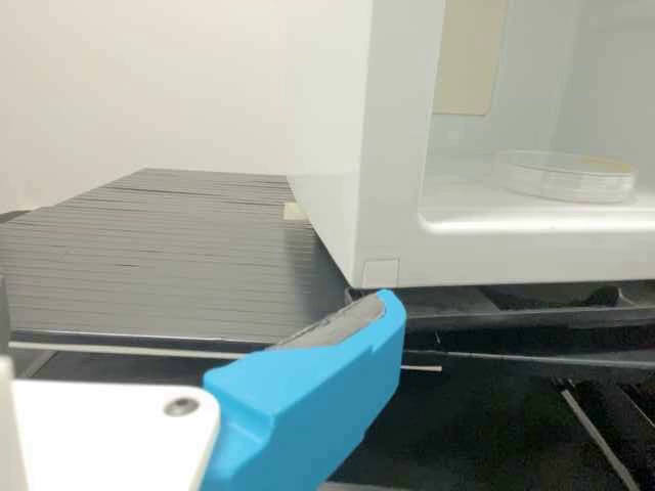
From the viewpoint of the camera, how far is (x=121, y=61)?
896 mm

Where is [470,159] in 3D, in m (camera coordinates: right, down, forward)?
(0.158, -0.095, 0.509)

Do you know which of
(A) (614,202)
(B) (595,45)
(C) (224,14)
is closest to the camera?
(A) (614,202)

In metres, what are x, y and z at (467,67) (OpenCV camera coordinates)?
(0.147, -0.186, 0.486)

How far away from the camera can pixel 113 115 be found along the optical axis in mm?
935

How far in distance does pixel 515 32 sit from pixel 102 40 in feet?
2.493

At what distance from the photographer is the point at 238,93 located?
0.910 metres

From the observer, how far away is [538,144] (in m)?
0.530

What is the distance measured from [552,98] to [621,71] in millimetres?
78

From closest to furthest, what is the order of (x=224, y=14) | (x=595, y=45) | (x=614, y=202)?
(x=614, y=202) → (x=595, y=45) → (x=224, y=14)

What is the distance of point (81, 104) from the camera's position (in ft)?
3.054

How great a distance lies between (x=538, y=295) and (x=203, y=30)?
2.667ft

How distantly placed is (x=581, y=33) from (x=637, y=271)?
13.27 inches

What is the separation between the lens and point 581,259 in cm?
25.4

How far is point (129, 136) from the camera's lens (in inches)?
37.32

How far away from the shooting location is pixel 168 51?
0.886 metres

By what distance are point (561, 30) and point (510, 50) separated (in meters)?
0.058

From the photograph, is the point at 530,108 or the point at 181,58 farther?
the point at 181,58

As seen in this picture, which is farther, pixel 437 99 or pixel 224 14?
pixel 224 14

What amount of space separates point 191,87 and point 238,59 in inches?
4.29

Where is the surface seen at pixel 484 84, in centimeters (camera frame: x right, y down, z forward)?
(16.8, -17.1, 49.4)

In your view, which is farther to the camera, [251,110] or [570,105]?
[251,110]

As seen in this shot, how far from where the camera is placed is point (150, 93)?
0.916 meters
